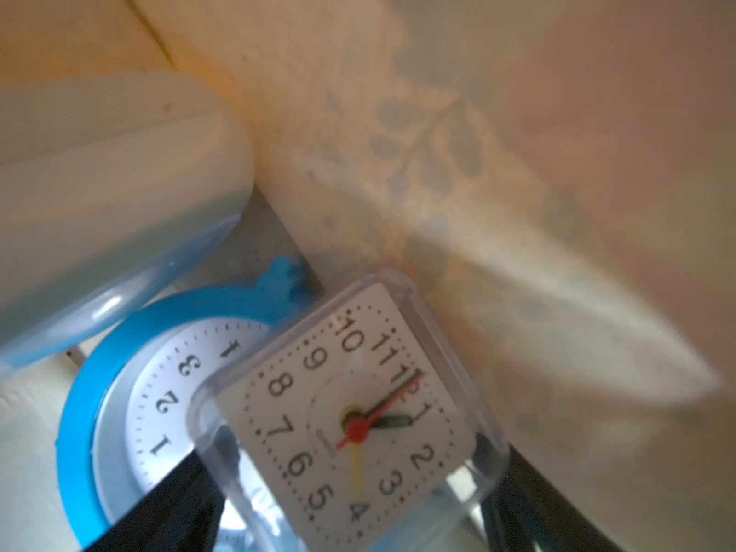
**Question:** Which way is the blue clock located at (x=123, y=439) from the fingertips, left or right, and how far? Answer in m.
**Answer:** Around 0.083 m left.

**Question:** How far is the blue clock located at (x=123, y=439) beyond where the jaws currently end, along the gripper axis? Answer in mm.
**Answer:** About 12 mm, forward only.

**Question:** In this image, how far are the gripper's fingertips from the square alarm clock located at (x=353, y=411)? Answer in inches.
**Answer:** 1.1 in from the fingertips.

